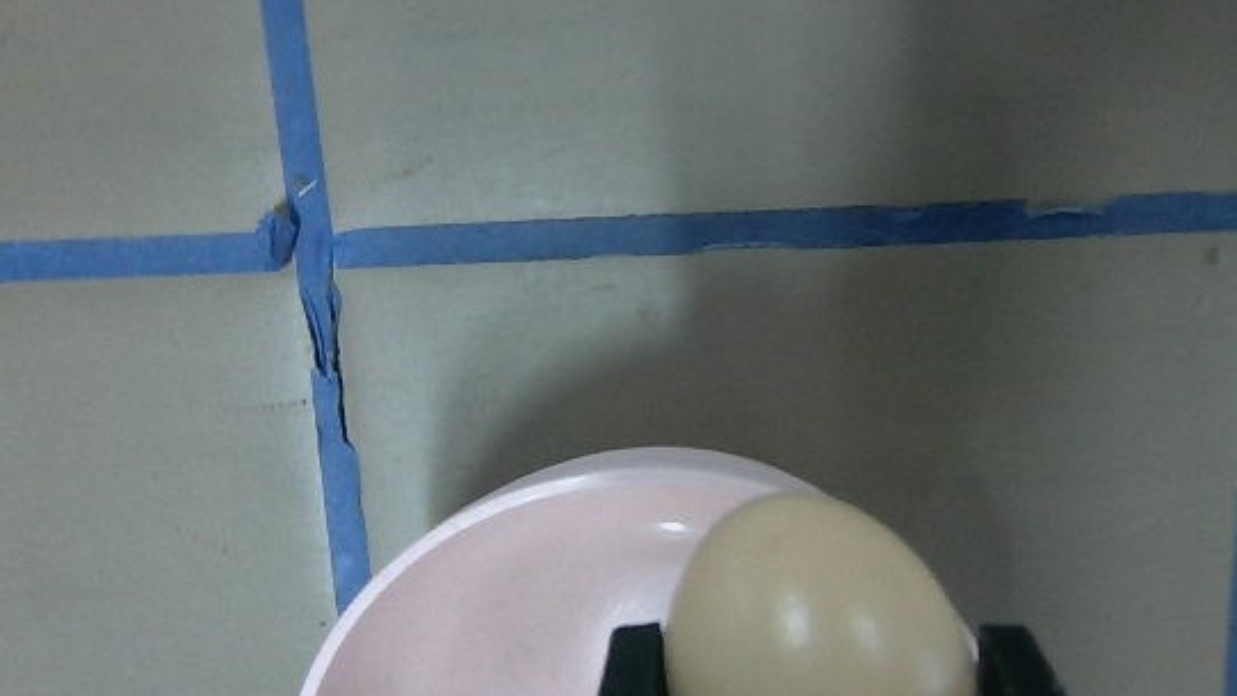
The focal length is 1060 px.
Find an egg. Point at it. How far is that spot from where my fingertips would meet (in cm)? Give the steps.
Where the fingertips would meet: at (818, 691), depth ~ 16.0 cm
Egg: at (818, 651), depth ~ 12.2 cm
Ahead = object depth - fingertip depth = 12.2 - 16.0 = -3.8 cm
Right of the fingertips ~ -0.3 cm
Down from the fingertips ~ -1.8 cm
Straight-line distance = sqrt(ahead**2 + right**2 + down**2) = sqrt((-3.8)**2 + (-0.3)**2 + (-1.8)**2) = 4.2 cm
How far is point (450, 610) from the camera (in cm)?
24.3
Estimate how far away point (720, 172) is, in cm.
25.8
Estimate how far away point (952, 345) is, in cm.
26.8
